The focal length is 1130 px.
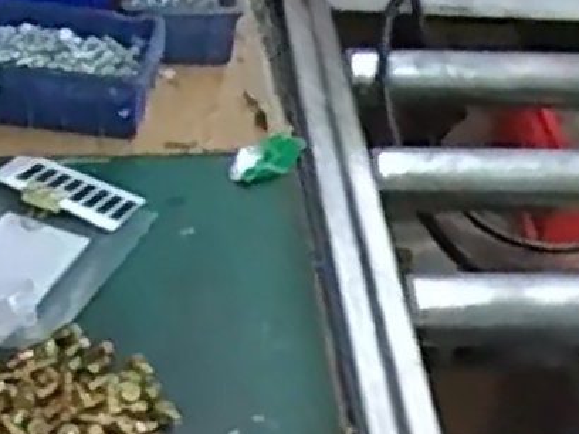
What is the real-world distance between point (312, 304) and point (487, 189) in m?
0.256

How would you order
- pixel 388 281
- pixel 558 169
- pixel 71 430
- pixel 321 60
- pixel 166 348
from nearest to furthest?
pixel 71 430, pixel 166 348, pixel 388 281, pixel 558 169, pixel 321 60

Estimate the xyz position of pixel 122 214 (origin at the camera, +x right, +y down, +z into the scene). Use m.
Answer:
(-0.110, -0.001, 0.743)

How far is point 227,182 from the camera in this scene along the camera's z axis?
0.782m

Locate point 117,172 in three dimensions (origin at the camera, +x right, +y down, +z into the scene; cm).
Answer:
(-11.9, -3.1, 77.7)

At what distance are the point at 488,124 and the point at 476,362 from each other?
0.317 m

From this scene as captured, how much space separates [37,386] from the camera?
60.6 cm

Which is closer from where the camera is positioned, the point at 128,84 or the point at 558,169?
the point at 128,84

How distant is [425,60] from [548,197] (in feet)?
0.596

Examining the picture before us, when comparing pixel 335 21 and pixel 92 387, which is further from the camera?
pixel 335 21

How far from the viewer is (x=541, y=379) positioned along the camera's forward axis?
127.6 centimetres

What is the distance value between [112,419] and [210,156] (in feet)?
0.866

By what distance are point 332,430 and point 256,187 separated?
0.219 meters

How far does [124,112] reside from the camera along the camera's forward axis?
801 mm

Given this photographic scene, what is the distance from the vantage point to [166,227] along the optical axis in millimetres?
742

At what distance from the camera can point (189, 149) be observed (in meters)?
0.813

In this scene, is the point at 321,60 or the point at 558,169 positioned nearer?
the point at 558,169

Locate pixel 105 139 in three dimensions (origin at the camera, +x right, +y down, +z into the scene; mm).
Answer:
(-131, -55, 804)

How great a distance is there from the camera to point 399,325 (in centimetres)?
71.8

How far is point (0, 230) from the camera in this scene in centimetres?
71.9

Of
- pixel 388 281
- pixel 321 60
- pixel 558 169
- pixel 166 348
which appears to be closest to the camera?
pixel 166 348

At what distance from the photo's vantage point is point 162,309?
67.1 cm

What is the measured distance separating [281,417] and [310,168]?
0.235m
